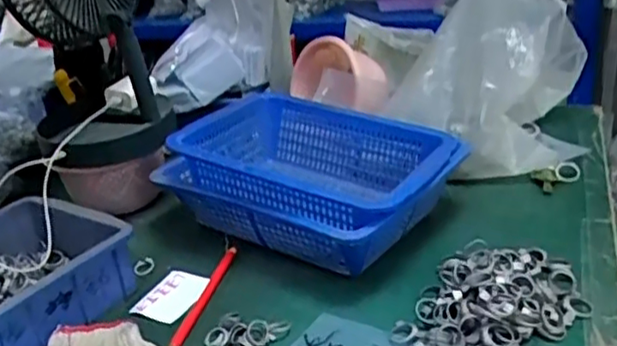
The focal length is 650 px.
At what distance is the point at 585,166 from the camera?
2.597 ft

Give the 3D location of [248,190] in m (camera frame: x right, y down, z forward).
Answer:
(-0.061, 0.018, 0.668)

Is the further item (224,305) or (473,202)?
(473,202)

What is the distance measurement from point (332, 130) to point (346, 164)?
1.77 inches

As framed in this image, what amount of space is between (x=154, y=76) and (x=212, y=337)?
53.2 cm

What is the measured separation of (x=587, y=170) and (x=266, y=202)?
0.399 metres

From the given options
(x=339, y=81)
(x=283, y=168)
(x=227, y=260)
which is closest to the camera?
(x=227, y=260)

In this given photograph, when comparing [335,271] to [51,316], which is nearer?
[51,316]

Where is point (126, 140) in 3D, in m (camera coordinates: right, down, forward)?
(-0.221, -0.040, 0.792)

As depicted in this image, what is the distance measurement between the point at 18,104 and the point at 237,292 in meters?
0.592

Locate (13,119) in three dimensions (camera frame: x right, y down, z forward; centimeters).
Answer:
(-45.4, -8.2, 100.4)

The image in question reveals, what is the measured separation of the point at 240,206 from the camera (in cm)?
68.5

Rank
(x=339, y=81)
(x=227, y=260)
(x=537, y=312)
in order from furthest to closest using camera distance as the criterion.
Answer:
(x=339, y=81) → (x=227, y=260) → (x=537, y=312)

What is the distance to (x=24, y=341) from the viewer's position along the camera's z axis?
22.10 inches

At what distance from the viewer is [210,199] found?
2.353ft

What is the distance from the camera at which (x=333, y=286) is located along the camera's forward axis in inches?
25.12

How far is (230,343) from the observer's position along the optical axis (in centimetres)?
56.8

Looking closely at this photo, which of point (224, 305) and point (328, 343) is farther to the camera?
point (224, 305)

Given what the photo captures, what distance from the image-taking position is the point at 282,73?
103.3 cm

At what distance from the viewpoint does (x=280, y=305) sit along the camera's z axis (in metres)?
0.611

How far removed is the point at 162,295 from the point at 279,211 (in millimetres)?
146

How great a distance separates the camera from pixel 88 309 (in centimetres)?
61.7

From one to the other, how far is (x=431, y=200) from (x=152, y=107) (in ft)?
1.196
